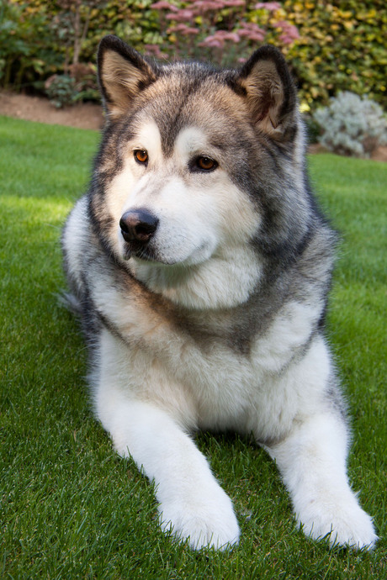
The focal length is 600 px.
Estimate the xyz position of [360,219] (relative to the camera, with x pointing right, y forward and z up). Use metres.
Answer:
(1.88, 6.80, 0.79)

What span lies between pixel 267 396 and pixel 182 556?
2.82ft

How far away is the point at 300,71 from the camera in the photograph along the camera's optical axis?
40.6 feet

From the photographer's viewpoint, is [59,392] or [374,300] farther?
[374,300]

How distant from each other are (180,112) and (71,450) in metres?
1.37

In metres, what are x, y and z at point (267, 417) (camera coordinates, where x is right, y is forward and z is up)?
(0.31, 2.50, -0.53)

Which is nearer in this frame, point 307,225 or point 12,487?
point 12,487

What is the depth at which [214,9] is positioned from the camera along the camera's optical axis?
1191cm

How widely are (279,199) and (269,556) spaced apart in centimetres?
128

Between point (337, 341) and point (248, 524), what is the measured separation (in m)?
2.00

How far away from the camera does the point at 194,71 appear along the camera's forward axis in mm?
2584

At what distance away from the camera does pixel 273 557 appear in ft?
6.09

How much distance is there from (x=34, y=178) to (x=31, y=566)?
5.74 metres

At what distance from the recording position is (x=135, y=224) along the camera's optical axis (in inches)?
81.2

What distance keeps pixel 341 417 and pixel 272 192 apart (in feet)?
3.30

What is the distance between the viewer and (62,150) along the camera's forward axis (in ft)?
28.7

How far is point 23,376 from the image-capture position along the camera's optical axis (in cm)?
282

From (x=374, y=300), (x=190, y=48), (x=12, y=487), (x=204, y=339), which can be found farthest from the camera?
(x=190, y=48)

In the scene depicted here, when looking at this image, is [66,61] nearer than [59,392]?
No

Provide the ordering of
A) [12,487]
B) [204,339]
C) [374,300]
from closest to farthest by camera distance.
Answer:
[12,487] < [204,339] < [374,300]

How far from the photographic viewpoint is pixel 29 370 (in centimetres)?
288

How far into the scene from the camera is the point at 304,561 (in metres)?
1.84

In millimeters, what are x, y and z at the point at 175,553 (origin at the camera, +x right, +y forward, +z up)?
(-54, 1787, -782)
